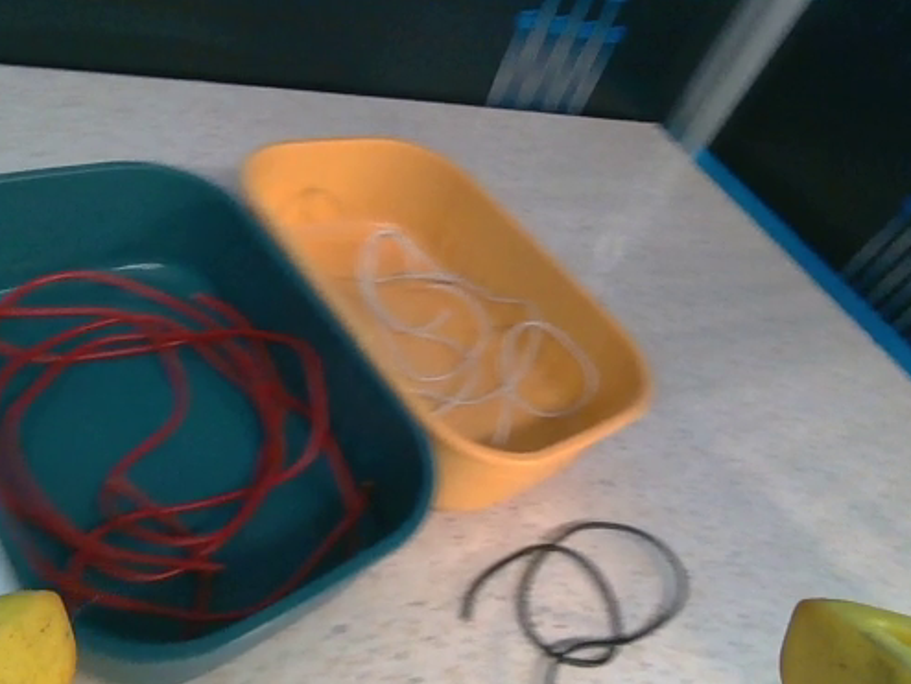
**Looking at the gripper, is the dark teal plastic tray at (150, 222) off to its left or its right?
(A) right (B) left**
(B) left

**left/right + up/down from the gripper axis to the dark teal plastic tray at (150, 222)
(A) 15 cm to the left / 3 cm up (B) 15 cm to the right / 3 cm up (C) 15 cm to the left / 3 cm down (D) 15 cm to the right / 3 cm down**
(C) 15 cm to the left / 3 cm down

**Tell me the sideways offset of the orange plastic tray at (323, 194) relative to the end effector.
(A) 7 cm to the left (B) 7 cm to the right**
(A) 7 cm to the left

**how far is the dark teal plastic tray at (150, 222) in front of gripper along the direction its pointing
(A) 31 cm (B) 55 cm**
(A) 31 cm

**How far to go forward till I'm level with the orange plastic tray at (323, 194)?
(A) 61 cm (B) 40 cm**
(B) 40 cm

